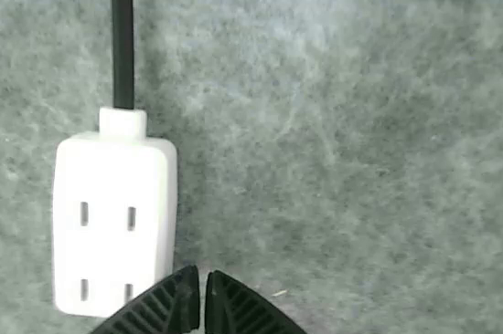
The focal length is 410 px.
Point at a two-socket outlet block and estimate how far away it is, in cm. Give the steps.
Position in the image: (114, 235)
Endpoints: (52, 212), (176, 212)
Apparent size = 176 − 52 = 124 px
True size ≈ 3.1 cm
Distance from the camera = focal length × true size ÷ apparent size = 410 × 3.1 ÷ 124 = 10.2 cm
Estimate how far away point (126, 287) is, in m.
0.110
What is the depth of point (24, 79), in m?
0.116
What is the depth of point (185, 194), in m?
0.123
